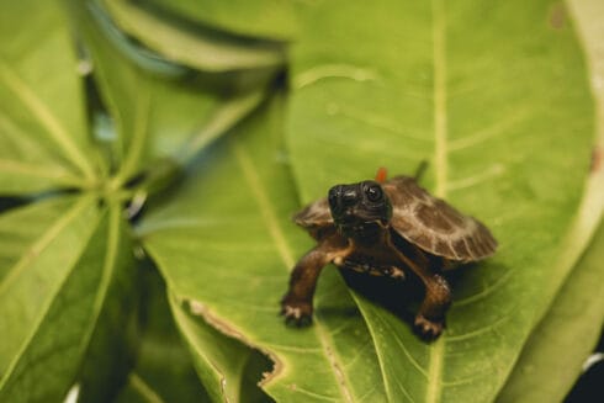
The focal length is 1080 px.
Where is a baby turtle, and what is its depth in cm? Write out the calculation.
Position in the image: (387, 243)
Opposite edges: (293, 268), (493, 238)
Size in pixels = √((493 − 293)² + (268 − 238)²) = 202 px
Physical size ≈ 3.5 cm
Depth = focal length × physical size ÷ size in pixels = 1080 × 3.5 ÷ 202 = 18.7 cm
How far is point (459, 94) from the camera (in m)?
0.23
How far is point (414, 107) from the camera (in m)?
0.23
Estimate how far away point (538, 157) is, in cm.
21.9
